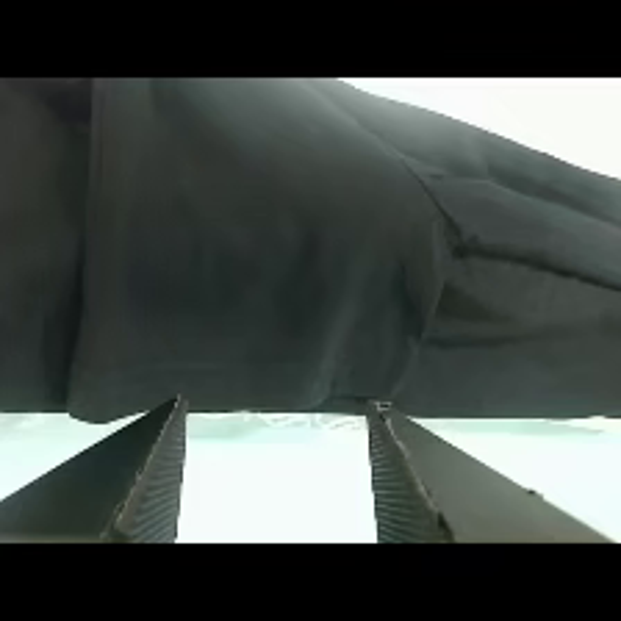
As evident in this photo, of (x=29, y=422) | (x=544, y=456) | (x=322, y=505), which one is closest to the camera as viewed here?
(x=29, y=422)

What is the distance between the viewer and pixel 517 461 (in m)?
0.41

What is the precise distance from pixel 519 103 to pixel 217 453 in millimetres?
280

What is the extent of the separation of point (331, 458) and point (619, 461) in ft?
0.82

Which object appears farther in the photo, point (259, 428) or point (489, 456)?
point (489, 456)

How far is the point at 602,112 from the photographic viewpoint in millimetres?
451

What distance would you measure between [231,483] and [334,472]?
0.06 metres

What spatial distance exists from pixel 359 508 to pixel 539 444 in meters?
0.15

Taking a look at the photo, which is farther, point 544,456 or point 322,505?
point 544,456

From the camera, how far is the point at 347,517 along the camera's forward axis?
339mm

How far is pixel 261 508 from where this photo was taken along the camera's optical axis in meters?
0.31

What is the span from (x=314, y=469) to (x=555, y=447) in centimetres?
18.9

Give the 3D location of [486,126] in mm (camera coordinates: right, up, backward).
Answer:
(116, 115, -392)

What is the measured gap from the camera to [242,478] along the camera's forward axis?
0.31 m

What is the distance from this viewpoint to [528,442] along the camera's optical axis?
1.363 ft

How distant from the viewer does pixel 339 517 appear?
1.105 ft

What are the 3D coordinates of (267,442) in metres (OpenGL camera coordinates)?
(-0.010, -0.057, -0.314)

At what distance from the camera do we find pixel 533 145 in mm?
414

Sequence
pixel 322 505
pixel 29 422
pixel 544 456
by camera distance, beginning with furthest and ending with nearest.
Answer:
1. pixel 544 456
2. pixel 322 505
3. pixel 29 422

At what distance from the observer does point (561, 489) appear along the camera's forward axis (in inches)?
17.07

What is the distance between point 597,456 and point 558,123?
8.82 inches

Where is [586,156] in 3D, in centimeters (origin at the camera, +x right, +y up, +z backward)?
(19.7, 10.9, -44.1)
